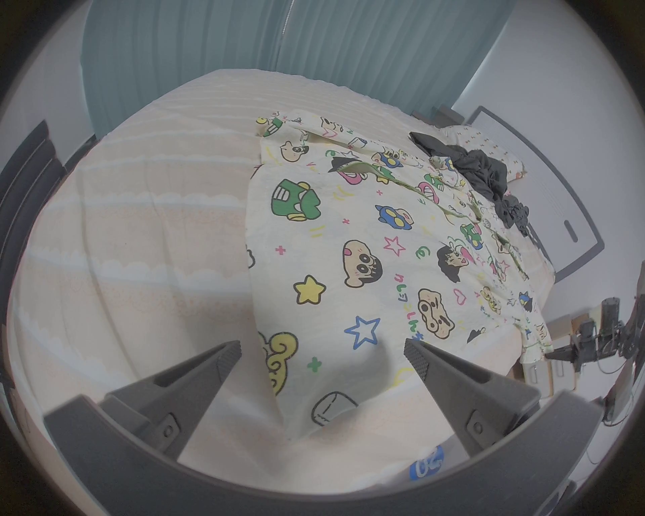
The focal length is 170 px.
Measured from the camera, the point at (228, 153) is 18.1 cm away.
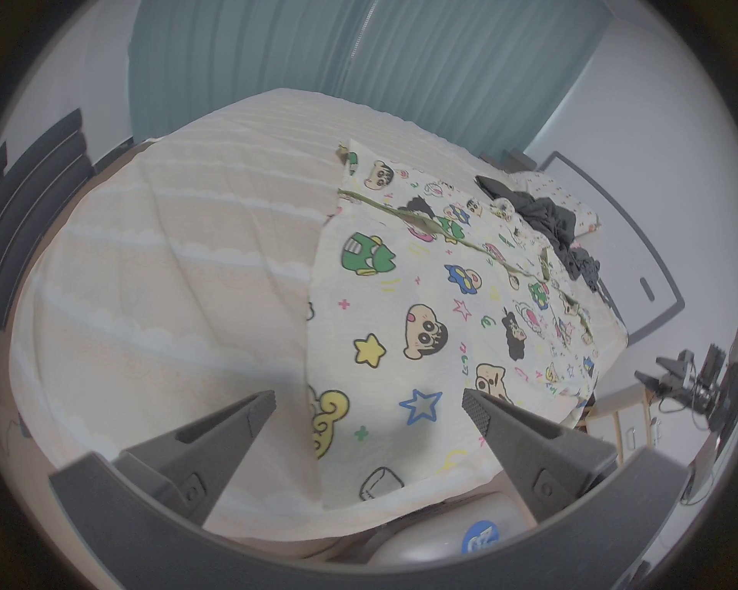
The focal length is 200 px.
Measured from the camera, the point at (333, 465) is 8.7 cm away.
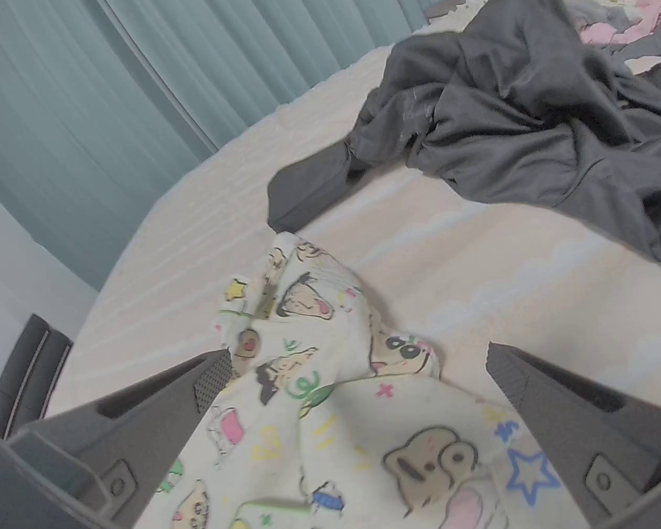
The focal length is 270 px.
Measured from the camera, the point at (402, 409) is 12.1 cm away.
